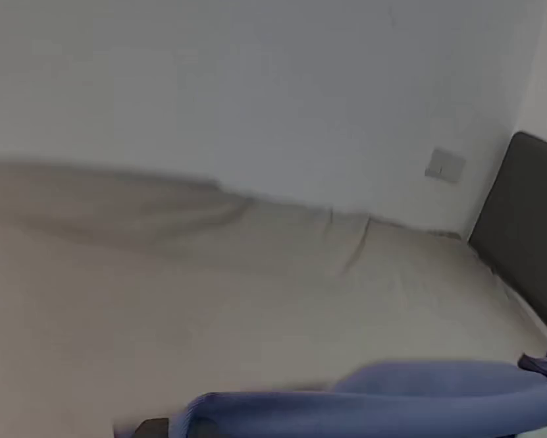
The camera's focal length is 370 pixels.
How far back from pixel [97, 332] is pixel [313, 166] along the optical axis (metres)?
0.715
Please determine whether pixel [450, 39] is closer to the camera than pixel [120, 28]. Write 1 for yes and 0 for no.
0
Q: distance between pixel [392, 295] and pixel [313, 166] (metres)?
0.492
Estimate the distance between the camera and pixel [201, 251]. Report lengths in metres.
0.736
Distance of pixel [453, 6] from the lens (metres)?
1.040
What's the distance from my viewpoint to pixel [392, 295] (metres)?
0.832
